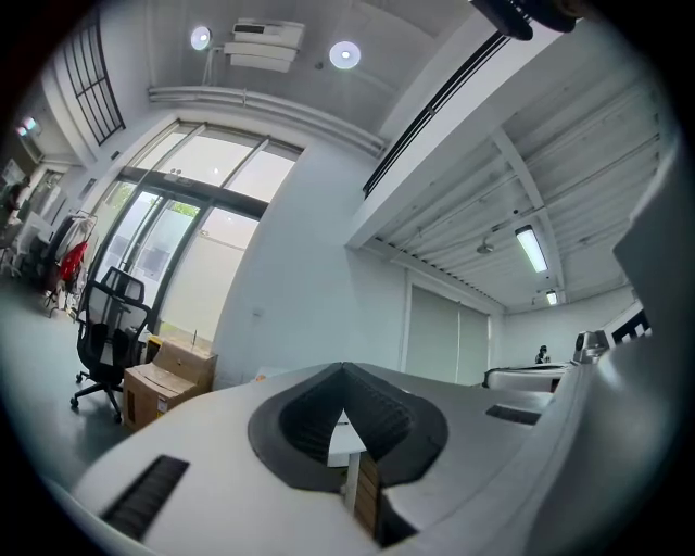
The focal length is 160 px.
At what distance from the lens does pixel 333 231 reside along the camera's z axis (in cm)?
226.5

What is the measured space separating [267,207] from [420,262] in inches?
99.17

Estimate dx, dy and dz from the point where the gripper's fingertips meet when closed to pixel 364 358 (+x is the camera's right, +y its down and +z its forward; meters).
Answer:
(0.193, 0.962, 1.810)

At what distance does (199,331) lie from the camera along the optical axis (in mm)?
1504

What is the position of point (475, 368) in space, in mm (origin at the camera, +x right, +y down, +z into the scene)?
(3064, 2201, 3076)

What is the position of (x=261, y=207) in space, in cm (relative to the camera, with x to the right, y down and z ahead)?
(-130.6, -105.2, 218.6)

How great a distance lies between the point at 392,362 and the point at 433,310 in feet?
4.823

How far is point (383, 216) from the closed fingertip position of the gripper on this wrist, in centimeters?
168.6

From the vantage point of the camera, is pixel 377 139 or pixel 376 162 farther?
pixel 376 162

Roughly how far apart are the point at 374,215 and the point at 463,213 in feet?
3.480

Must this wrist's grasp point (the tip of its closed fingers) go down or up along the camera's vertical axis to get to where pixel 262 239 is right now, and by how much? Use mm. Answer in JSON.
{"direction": "up", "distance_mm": 522}

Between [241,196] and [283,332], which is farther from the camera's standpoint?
[241,196]

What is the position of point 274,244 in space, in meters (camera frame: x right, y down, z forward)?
(-0.902, -0.403, 1.880)

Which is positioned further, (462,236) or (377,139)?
(377,139)

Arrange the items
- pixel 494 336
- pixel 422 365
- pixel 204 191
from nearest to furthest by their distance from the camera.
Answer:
1. pixel 204 191
2. pixel 422 365
3. pixel 494 336

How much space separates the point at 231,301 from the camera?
1522 millimetres

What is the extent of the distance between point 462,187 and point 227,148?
4.030 m

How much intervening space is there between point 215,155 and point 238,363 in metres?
3.571

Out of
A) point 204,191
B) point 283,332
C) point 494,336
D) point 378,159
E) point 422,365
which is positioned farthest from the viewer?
point 494,336

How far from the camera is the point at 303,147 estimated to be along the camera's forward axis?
2907 millimetres

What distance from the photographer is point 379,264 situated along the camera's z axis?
95.28 inches

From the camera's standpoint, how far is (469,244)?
2.045 metres

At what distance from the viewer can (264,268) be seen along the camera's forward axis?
1.759 metres

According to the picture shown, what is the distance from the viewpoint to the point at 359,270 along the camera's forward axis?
2251 millimetres

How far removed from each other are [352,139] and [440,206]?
8.593ft

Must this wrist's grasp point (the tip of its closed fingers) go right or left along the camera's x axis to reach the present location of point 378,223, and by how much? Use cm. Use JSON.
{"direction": "right", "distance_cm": 32.1}

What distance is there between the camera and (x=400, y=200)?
1374 millimetres
